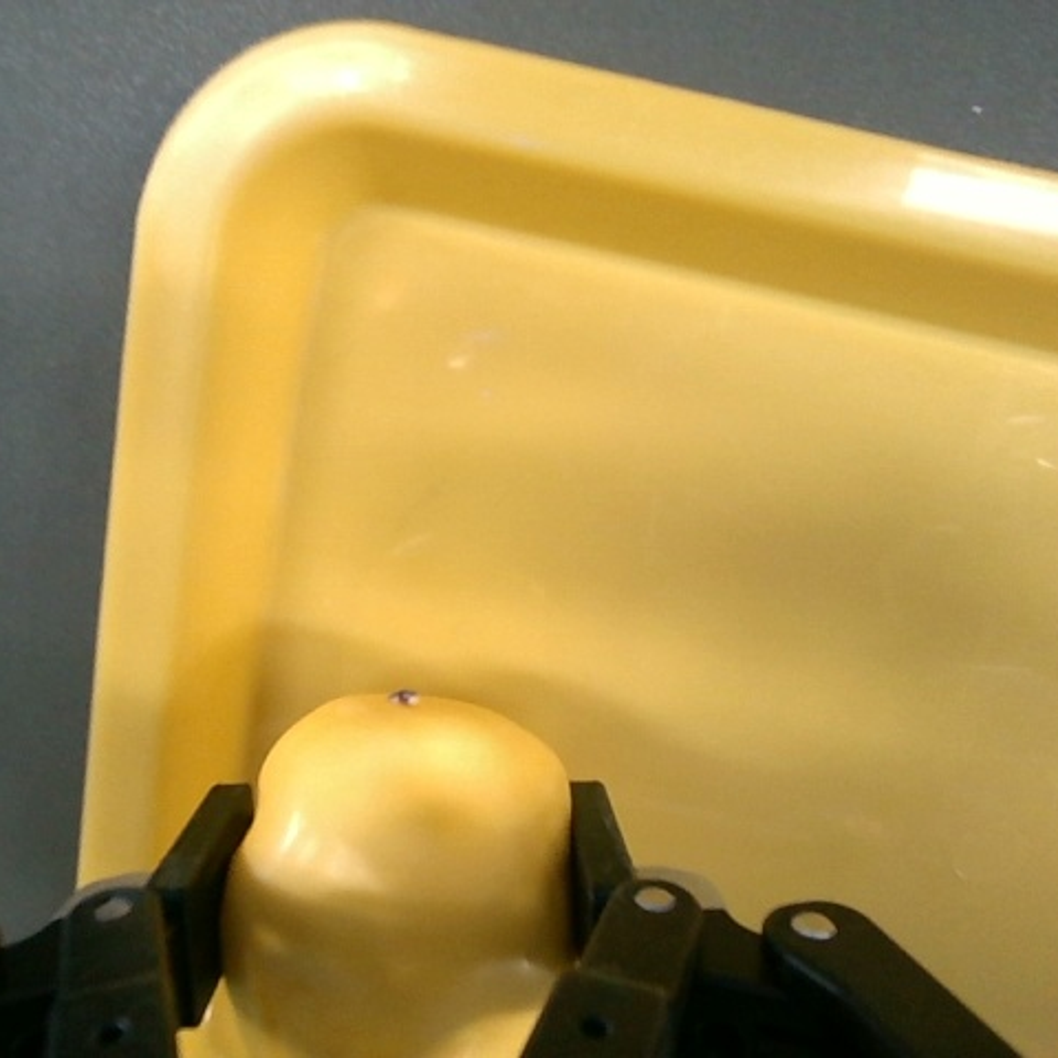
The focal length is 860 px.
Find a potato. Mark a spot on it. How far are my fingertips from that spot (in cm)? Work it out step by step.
Where the fingertips would meet: pixel (409, 861), depth ≈ 16.4 cm
Potato: pixel (402, 851), depth ≈ 12.5 cm
Ahead = object depth − fingertip depth = 12.5 − 16.4 = -3.9 cm
Right of the fingertips ≈ 0.1 cm
Down from the fingertips ≈ -1.6 cm
Straight-line distance = √(ahead² + right² + down²) = √((-3.9)² + 0.1² + (-1.6)²) = 4.2 cm
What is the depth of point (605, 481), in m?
0.171
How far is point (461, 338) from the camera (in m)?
0.165
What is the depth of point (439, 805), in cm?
13.0
